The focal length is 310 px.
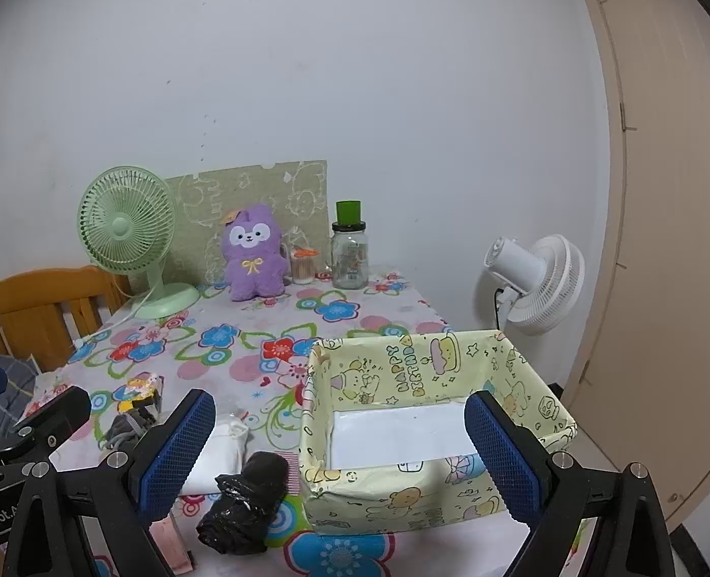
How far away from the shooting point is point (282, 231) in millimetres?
764

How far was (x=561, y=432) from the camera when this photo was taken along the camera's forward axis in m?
0.167

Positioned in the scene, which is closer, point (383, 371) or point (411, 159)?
point (383, 371)

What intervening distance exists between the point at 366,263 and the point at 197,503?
56.8 centimetres

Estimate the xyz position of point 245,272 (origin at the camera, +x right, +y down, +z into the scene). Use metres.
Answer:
(-0.232, -0.036, 0.637)

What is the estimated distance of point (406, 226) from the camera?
32.36 inches

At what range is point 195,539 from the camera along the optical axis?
0.175 meters

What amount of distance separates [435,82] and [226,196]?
626mm

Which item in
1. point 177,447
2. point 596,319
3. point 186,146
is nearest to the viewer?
point 177,447

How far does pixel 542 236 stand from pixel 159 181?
3.576 ft

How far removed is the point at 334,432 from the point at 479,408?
233 millimetres

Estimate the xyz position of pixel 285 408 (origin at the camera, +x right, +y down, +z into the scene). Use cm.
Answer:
(-8.2, 14.1, 34.4)

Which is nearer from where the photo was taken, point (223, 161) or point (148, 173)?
point (148, 173)

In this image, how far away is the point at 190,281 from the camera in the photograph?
0.751 m

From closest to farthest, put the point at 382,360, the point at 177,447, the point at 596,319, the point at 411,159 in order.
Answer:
the point at 177,447 → the point at 382,360 → the point at 411,159 → the point at 596,319

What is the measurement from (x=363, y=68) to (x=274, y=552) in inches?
35.73

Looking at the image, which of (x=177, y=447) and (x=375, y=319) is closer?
(x=177, y=447)

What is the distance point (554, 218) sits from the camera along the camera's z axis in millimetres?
905

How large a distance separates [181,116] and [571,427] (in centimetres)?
89.4

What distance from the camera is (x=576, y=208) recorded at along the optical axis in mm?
908

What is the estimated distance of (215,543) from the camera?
0.159 meters

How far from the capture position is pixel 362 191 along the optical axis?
30.26 inches

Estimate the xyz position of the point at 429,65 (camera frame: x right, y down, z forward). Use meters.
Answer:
(0.208, -0.604, 0.673)
